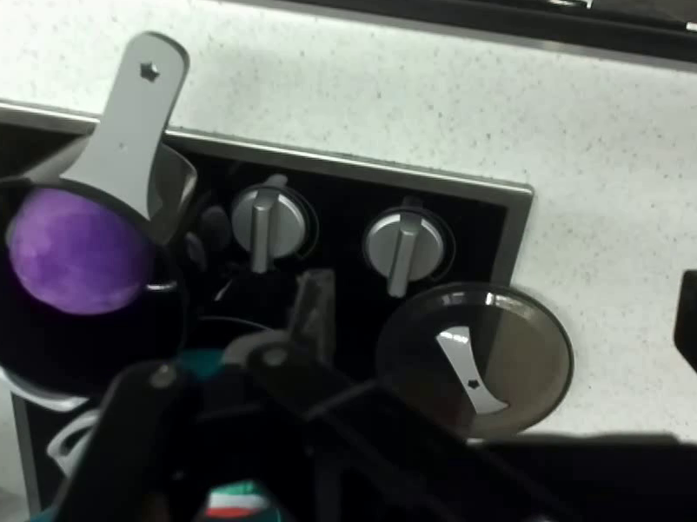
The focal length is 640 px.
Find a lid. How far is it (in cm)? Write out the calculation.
Position in the image: (495, 358)
Edge pixels: (398, 307), (559, 404)
Size in pixels = sqrt((559 - 398)**2 + (404 - 307)**2) = 188 px
Actual size ~ 11.2 cm
Depth = focal length * actual size / size in pixels = 640 * 11.2 / 188 = 38.1 cm
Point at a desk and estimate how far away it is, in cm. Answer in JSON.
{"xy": [647, 175], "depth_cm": 31.8}
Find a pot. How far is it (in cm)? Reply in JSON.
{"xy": [75, 349], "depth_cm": 31.1}
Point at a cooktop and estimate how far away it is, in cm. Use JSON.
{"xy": [343, 201], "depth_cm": 33.7}
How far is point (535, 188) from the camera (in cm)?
32.8
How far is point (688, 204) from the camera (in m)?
0.322
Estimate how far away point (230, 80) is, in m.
0.318
